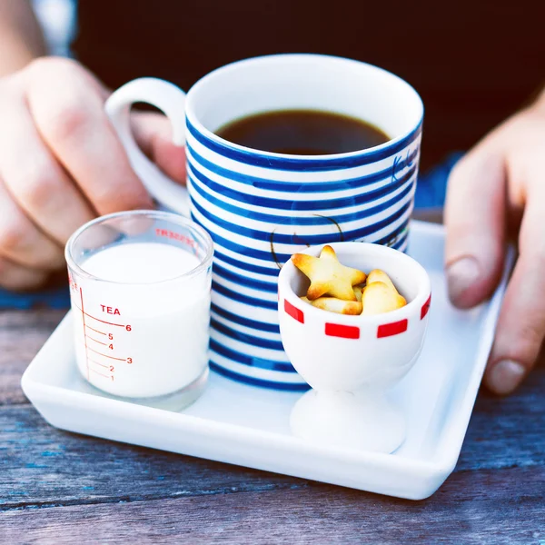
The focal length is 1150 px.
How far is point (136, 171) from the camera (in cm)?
45.2
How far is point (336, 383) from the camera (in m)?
0.364
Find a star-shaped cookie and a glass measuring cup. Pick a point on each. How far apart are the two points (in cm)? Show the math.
Star-shaped cookie: pixel (328, 275), depth ≈ 36.2 cm
Glass measuring cup: pixel (142, 305), depth ≈ 38.1 cm
Difference across the image ≈ 6.2 cm
Depth difference = 38.1 - 36.2 = 1.9 cm
Total distance = √(difference across the image² + depth difference²) = √(6.2² + 1.9²) = 6.5 cm
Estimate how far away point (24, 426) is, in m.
0.407
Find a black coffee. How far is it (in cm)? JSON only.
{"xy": [303, 132], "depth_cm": 43.7}
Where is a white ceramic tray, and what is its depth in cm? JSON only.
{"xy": [269, 411], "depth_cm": 40.8}
